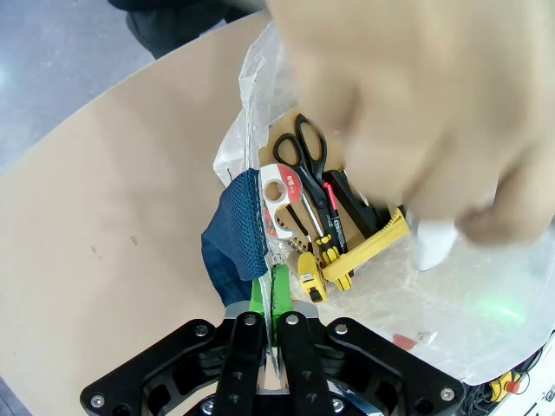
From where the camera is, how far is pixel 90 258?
0.353 metres

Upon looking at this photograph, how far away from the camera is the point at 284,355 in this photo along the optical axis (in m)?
0.090

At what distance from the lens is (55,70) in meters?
0.955

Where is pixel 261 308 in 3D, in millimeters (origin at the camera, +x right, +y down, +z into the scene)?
(-6, 38, 119)

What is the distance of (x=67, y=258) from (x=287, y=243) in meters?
0.291

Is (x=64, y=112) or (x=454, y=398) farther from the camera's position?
(x=64, y=112)

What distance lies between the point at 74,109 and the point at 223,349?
1253 mm

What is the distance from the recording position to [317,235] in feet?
1.250

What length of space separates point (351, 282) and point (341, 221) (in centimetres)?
7.7

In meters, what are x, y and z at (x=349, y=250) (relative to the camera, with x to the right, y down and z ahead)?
(0.089, 0.047, 0.377)

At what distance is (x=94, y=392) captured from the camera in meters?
0.069

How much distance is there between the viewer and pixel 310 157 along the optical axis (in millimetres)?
379

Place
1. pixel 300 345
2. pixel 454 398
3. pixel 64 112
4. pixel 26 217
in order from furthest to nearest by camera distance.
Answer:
pixel 64 112 > pixel 26 217 > pixel 300 345 > pixel 454 398

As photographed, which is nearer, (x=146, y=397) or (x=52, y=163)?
(x=146, y=397)

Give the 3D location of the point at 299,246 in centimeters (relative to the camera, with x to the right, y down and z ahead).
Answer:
(2.7, 4.1, 37.7)

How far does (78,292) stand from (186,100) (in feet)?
0.953

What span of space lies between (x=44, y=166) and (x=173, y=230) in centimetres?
20.5

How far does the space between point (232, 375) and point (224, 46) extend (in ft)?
1.346

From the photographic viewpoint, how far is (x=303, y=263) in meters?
0.358

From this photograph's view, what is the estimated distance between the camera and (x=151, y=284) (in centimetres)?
37.0

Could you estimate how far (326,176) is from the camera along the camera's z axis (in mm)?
377

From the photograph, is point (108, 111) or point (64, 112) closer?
point (108, 111)

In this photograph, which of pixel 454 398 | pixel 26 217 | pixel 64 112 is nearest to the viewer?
pixel 454 398
